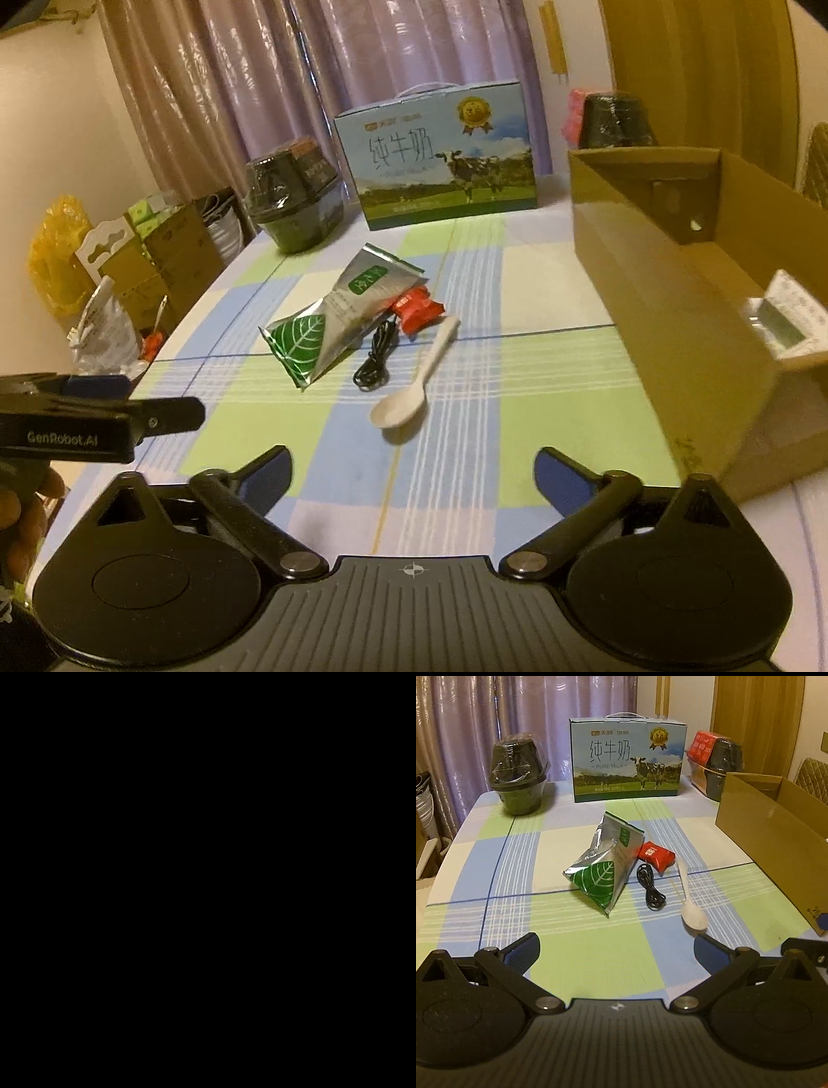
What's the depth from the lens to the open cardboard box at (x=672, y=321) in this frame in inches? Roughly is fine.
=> 8 inches
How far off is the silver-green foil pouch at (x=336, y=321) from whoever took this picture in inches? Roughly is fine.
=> 15 inches
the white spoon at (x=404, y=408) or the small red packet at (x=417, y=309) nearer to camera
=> the white spoon
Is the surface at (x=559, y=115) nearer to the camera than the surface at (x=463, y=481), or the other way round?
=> the surface at (x=463, y=481)
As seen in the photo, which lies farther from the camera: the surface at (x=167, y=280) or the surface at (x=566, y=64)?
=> the surface at (x=167, y=280)
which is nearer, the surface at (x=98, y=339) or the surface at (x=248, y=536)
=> the surface at (x=248, y=536)
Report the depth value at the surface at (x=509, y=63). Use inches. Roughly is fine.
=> 42 inches
